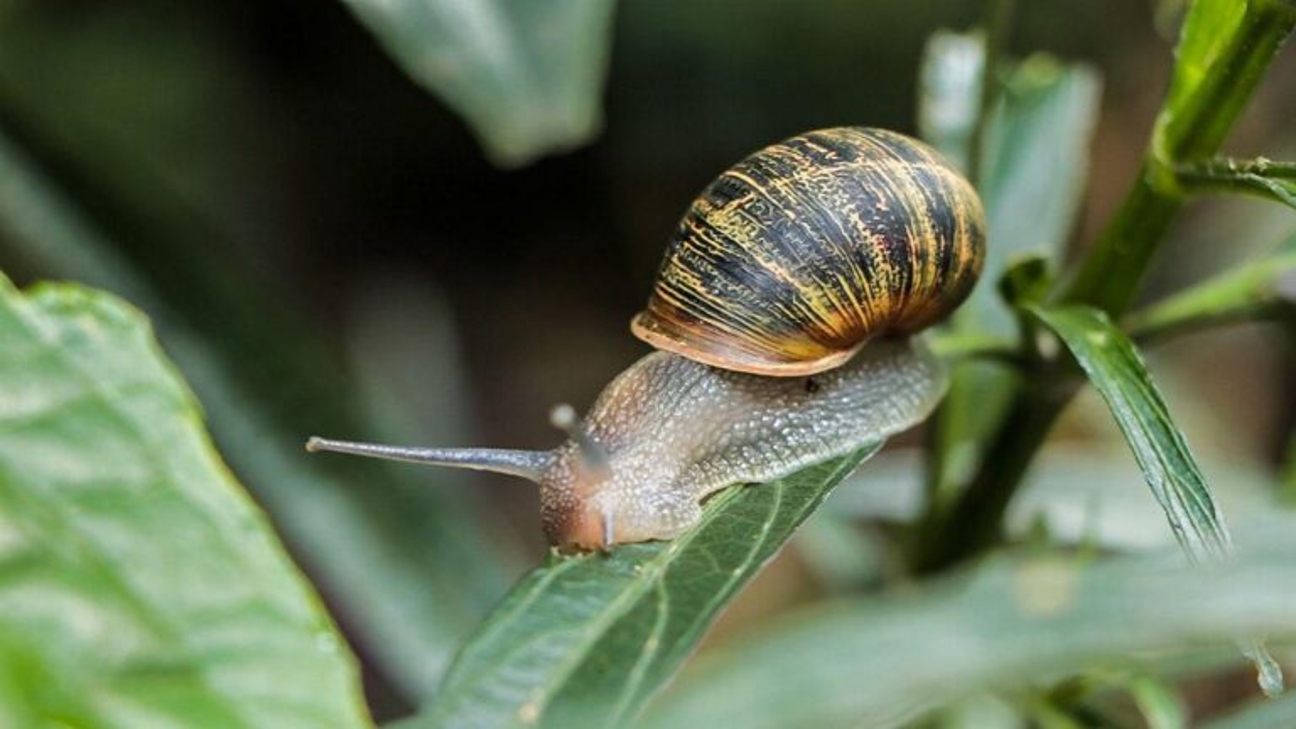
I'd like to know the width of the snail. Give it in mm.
21 millimeters.
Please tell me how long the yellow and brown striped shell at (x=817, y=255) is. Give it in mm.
28 millimeters.
